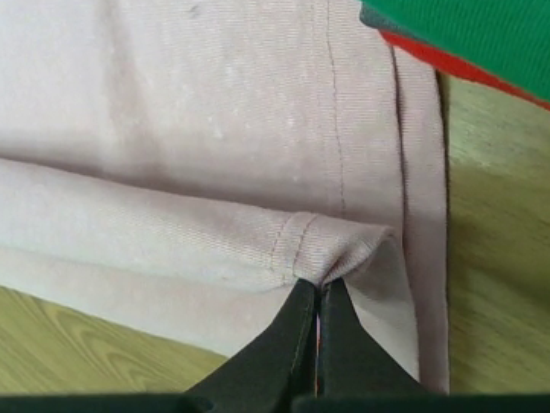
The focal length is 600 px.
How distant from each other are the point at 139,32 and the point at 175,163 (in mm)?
46

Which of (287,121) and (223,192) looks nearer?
(287,121)

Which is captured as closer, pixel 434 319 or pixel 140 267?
pixel 434 319

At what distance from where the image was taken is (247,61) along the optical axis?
0.606 feet

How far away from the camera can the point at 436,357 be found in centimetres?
17.4

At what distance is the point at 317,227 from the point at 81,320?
18.7 centimetres

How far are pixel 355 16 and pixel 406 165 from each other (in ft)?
0.14

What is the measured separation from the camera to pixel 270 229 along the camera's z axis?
0.16 metres

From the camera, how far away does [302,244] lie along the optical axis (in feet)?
0.50

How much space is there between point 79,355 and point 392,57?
23.4 cm

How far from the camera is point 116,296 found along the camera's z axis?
261 mm

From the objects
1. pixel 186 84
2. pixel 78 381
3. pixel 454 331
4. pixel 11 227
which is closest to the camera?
pixel 454 331

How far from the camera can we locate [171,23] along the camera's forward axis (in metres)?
0.20

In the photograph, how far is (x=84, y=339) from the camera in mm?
304

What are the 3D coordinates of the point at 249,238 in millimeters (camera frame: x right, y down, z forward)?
(-7, 9, 166)

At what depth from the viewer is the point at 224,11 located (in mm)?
184

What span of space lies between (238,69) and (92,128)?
0.08 meters

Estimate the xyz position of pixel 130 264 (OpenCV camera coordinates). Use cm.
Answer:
(-4.8, 2.0, 20.8)

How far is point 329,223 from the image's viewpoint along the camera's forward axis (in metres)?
0.15

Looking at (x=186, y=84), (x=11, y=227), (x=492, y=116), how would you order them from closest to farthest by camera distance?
1. (x=492, y=116)
2. (x=186, y=84)
3. (x=11, y=227)

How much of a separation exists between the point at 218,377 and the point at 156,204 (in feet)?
0.38

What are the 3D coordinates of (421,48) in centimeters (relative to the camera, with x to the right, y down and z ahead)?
(3.2, -3.5, 12.9)

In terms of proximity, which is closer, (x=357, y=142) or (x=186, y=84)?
(x=357, y=142)
